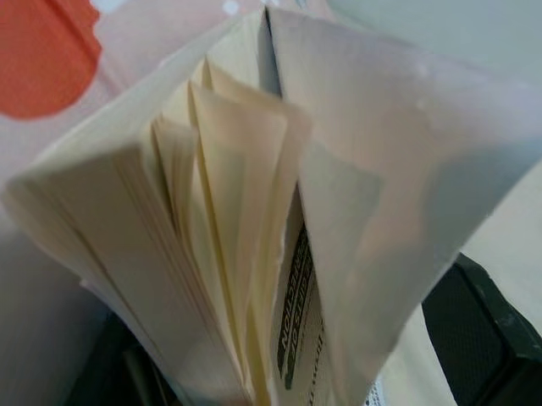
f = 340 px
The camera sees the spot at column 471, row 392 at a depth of 3in.
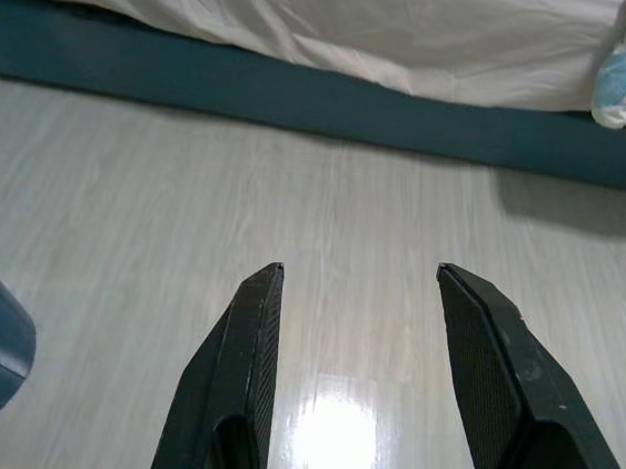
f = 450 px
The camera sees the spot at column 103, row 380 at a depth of 27in.
